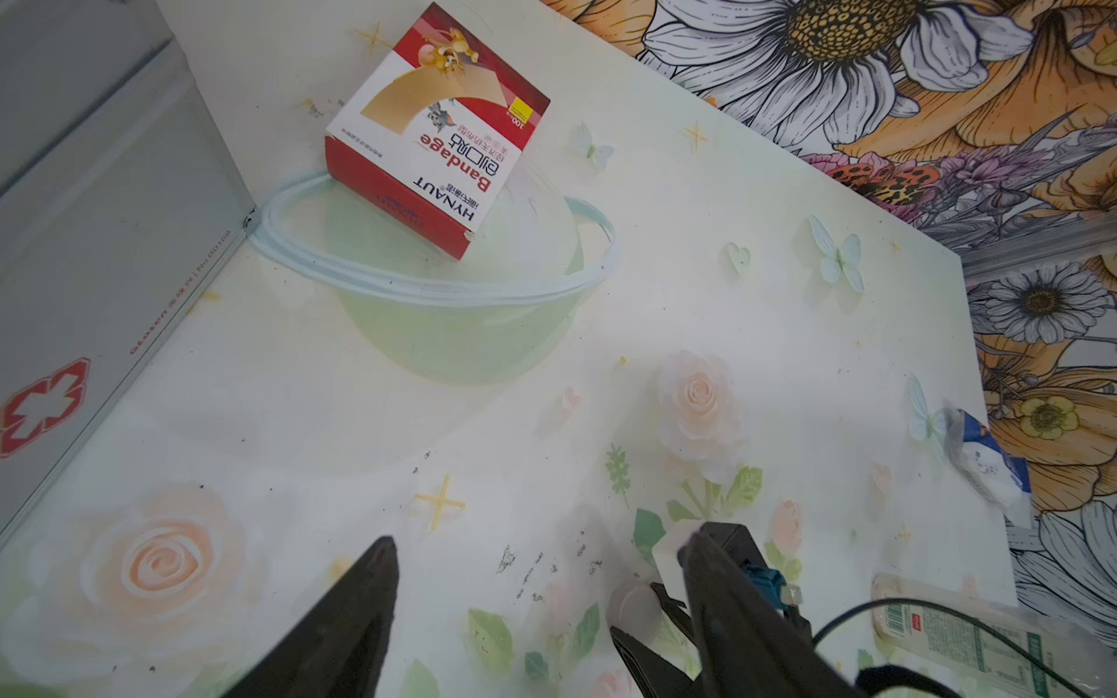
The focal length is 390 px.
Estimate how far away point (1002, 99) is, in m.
0.416
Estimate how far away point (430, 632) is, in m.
0.242
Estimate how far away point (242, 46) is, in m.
0.262
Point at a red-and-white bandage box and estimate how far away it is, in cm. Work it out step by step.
Location: (434, 139)
Endpoints: (382, 210), (490, 49)
Size in the image = √((490 - 382)² + (210 - 49)²) = 194 px
Actual size ≈ 13.7 cm
Depth = focal length × actual size / size in the image = 390 × 13.7 / 194 = 27.5 cm
